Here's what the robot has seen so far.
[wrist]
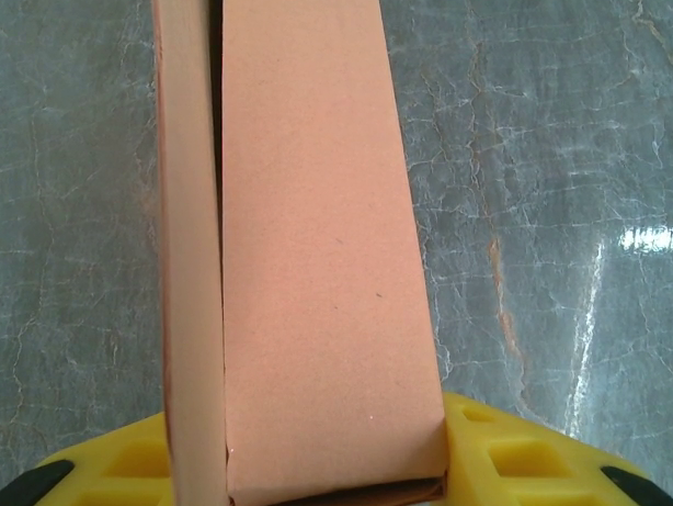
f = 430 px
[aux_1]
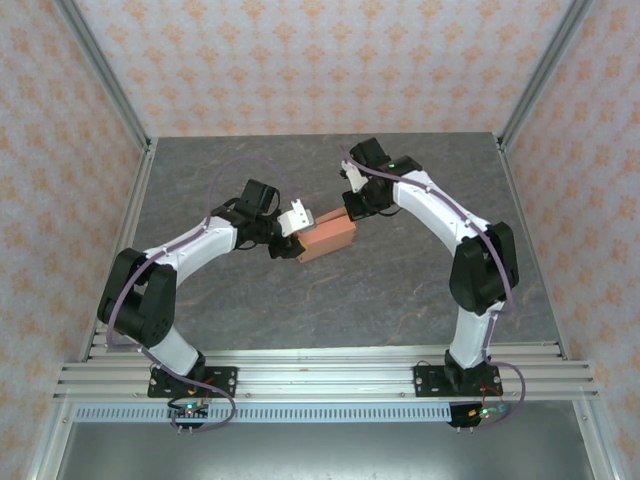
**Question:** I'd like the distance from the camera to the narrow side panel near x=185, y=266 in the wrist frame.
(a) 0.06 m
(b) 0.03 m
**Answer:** a

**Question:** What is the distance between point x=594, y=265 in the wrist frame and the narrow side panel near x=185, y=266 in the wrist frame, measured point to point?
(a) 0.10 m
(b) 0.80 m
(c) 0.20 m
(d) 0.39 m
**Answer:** c

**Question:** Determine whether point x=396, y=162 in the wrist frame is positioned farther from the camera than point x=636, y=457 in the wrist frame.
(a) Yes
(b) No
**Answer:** b

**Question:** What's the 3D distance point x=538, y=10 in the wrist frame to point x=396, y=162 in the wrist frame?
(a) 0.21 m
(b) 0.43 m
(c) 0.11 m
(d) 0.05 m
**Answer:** a

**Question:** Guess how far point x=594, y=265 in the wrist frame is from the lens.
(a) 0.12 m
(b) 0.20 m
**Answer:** b

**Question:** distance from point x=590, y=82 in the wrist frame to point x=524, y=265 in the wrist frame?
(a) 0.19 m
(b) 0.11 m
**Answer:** b

